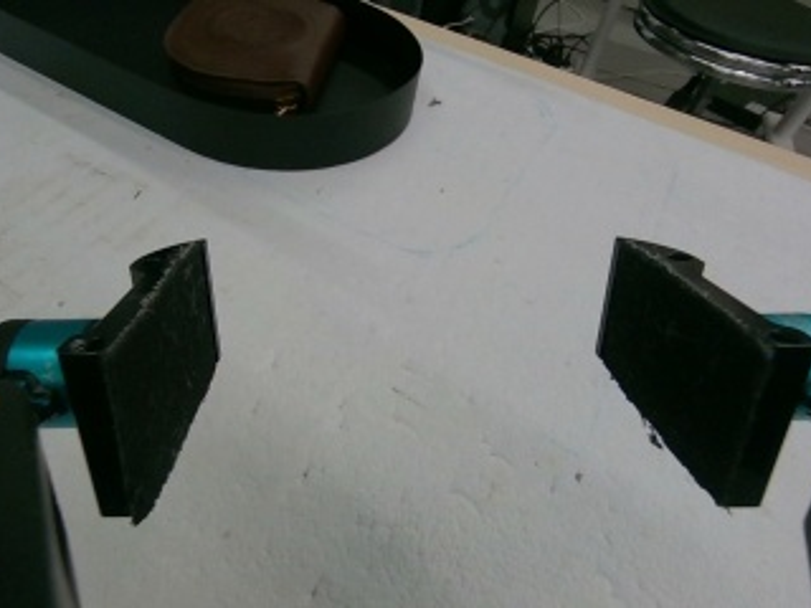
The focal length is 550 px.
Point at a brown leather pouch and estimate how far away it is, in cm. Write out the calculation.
Location: (254, 44)
Edge pixels: (168, 58), (335, 58)
Apparent size = 335 - 168 = 167 px
True size: about 9.1 cm
Distance = focal length * true size / apparent size = 550 * 9.1 / 167 = 30.0 cm
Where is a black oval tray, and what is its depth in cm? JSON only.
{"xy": [335, 125], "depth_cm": 25.6}
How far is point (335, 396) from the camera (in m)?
0.186
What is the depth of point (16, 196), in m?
0.235
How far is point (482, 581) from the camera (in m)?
0.151
